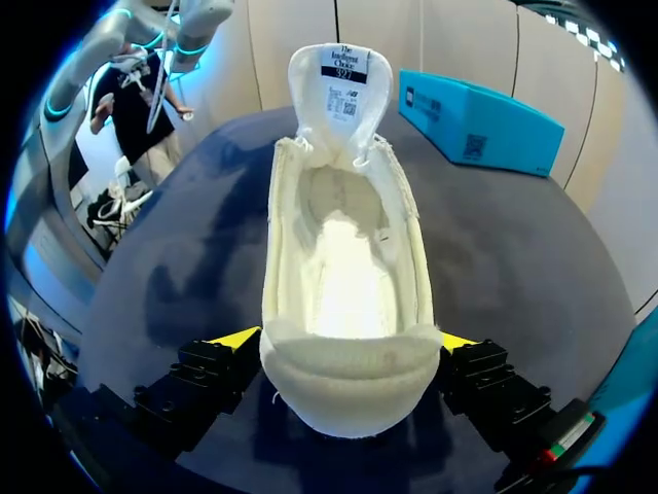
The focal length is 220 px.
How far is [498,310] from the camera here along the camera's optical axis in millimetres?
154

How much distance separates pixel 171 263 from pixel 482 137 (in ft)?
1.638

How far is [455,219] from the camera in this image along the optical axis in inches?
8.99

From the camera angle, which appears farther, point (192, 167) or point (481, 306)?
point (192, 167)

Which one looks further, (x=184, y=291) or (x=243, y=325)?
(x=184, y=291)

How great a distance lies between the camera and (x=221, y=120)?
1.472 m

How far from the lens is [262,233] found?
229 mm

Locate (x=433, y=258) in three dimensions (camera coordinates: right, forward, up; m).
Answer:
(0.086, 0.195, -0.005)

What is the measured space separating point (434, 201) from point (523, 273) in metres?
0.142

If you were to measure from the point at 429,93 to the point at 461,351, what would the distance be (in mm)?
464

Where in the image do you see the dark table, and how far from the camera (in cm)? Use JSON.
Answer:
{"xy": [515, 257], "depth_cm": 18.8}

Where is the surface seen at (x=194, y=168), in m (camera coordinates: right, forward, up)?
(-0.347, 0.389, 0.198)

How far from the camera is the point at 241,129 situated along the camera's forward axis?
54.4 cm

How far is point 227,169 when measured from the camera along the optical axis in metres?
0.351

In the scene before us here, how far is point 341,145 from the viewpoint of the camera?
0.153m

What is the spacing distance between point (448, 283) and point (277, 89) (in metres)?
1.858

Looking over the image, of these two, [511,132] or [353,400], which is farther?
[511,132]

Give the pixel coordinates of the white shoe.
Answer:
(344, 247)

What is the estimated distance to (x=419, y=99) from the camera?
376mm
